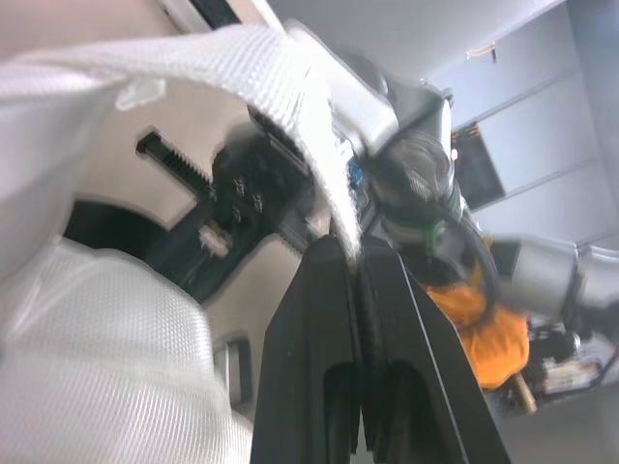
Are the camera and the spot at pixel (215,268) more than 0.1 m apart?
yes
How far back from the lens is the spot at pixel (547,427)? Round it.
0.26 m
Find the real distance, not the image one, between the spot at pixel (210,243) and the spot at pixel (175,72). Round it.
0.09 m
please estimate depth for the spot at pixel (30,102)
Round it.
0.07 m
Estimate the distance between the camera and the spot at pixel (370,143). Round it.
0.14 m
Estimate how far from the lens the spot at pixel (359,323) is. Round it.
0.07 m
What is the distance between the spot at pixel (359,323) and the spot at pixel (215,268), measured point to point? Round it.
0.10 m
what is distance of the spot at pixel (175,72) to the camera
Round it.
0.07 m
